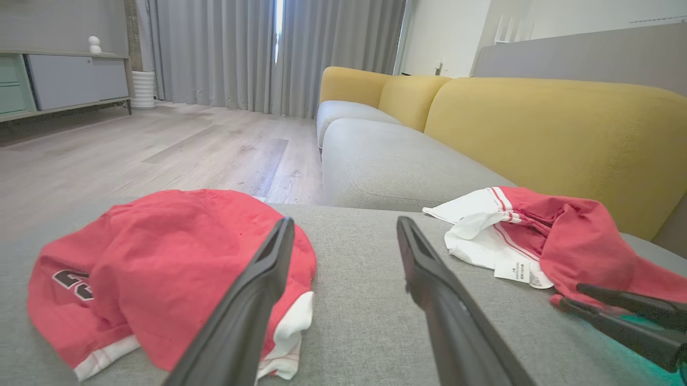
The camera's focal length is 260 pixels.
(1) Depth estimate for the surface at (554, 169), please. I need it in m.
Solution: Estimated at 0.724 m.
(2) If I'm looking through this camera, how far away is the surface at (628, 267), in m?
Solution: Maybe 0.266 m.
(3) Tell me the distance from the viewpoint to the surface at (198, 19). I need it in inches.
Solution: Approximately 114.2 in.
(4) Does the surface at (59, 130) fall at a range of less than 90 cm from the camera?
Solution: No
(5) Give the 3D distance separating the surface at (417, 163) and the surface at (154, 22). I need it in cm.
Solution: Somewhere around 370.3 cm.
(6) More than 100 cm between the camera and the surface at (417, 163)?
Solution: No
